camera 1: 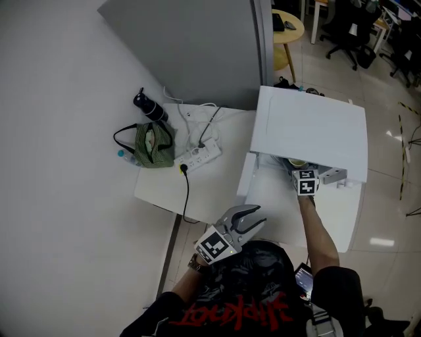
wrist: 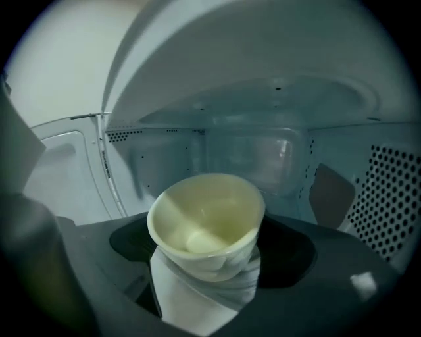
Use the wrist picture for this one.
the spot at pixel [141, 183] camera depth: 6.9 inches
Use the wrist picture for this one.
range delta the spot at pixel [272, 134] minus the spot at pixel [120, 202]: 2.9 inches
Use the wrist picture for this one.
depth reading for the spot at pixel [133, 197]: 6.4 inches
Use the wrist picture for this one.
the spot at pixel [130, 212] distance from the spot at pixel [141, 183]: 2.5 inches
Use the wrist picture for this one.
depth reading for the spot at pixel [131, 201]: 6.3 inches
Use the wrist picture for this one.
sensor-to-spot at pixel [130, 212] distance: 6.1 inches
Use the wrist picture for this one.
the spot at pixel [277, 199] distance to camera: 8.2 inches
